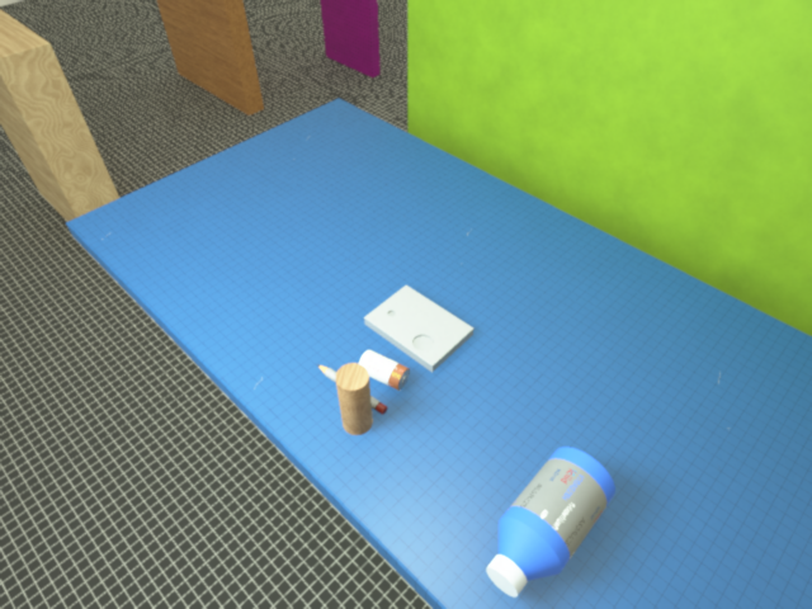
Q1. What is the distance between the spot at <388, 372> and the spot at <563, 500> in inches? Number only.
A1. 8.6

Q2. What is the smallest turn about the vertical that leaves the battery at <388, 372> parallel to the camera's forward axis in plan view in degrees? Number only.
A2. 60

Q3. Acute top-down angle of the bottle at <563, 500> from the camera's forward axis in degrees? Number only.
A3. 43

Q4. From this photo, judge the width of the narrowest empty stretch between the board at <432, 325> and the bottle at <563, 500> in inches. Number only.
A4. 6.3

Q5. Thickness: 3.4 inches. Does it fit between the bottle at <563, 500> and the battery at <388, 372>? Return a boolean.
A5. true

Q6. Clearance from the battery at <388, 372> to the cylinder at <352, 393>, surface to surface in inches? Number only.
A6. 1.3

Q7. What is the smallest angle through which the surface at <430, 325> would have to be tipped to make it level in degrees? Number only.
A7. 0

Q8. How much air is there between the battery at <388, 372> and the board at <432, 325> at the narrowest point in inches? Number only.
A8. 0.9

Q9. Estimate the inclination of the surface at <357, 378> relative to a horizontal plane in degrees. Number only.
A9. 0

